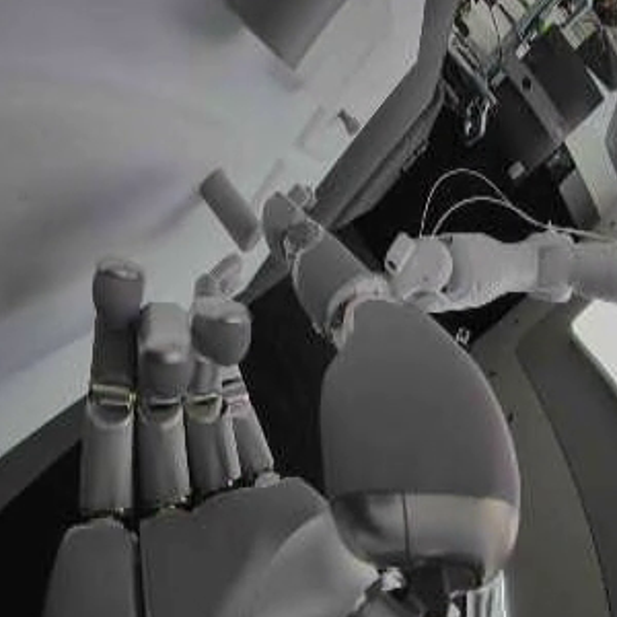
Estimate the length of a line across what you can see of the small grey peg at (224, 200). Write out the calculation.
Actual span ≈ 3.9 cm
Edge pixels: (208, 177), (255, 242)
Span in pixels = √((255 - 208)² + (242 - 177)²) = 80 px
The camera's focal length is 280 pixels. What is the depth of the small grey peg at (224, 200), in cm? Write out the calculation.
Distance from the camera = focal length · actual span / span in pixels = 280 · 3.9 / 80 = 13.7 cm
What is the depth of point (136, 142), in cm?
8.8
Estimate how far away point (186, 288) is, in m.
0.24
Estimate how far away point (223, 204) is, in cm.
13.5
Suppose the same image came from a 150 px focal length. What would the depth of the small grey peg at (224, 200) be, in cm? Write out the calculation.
Distance from the camera = focal length · actual span / span in pixels = 150 · 3.9 / 80 = 7.3 cm
